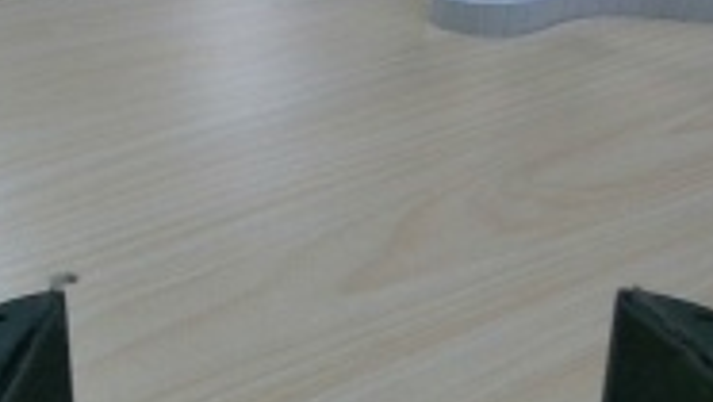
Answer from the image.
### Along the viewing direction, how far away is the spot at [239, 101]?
Somewhere near 14.9 inches.

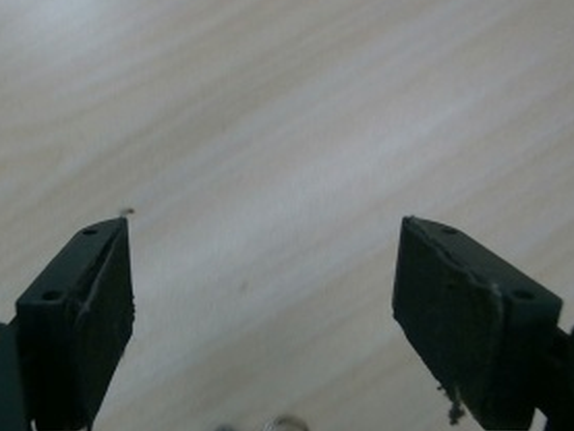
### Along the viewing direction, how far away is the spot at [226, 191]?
Somewhere near 10.7 inches.

